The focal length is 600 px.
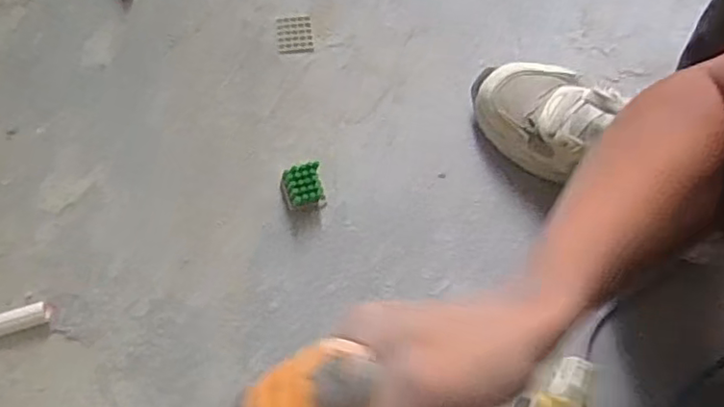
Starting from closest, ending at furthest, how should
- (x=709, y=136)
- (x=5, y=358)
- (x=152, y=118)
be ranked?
(x=709, y=136), (x=5, y=358), (x=152, y=118)

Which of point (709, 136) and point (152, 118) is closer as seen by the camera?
point (709, 136)

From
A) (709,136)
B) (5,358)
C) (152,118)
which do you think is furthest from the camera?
(152,118)

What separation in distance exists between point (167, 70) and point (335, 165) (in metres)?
0.21

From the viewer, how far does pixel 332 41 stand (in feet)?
2.22

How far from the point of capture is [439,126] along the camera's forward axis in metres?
0.66

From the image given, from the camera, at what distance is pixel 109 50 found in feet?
2.12

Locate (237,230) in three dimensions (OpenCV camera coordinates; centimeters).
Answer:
(-12.9, 2.8, 61.9)

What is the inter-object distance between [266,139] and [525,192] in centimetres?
27.6

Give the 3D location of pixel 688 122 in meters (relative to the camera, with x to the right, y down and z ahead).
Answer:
(0.184, -0.046, 0.362)

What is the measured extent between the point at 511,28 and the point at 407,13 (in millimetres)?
119

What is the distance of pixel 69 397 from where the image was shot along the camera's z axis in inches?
22.02

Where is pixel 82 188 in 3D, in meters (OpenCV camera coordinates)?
(-0.291, -0.016, 0.604)

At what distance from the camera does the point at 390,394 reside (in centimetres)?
28.5

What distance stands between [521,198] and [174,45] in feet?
1.35

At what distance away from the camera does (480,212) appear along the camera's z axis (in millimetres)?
638

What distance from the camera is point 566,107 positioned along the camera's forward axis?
605 mm

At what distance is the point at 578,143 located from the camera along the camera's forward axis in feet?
1.94

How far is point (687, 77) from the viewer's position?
1.301ft

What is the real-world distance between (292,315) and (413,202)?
0.17 meters

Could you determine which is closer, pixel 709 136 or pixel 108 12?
pixel 709 136

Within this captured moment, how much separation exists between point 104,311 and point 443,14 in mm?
490
